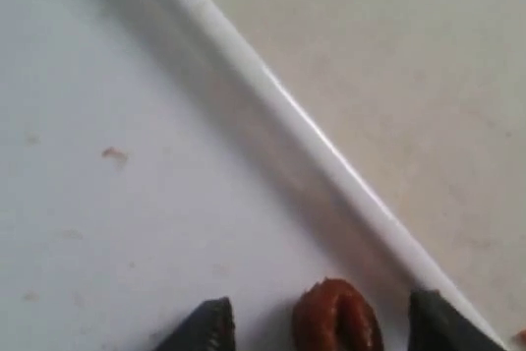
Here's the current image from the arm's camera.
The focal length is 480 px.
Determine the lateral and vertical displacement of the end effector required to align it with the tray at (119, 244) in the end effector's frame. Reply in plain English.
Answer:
The end effector points straight at the tray at (119, 244) after shifting 5.1 centimeters left and 1.9 centimeters up.
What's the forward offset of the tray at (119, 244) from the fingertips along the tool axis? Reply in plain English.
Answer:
Ignoring sideways offset, the tray at (119, 244) is ahead of the fingertips along the tool axis by 1.1 centimeters.
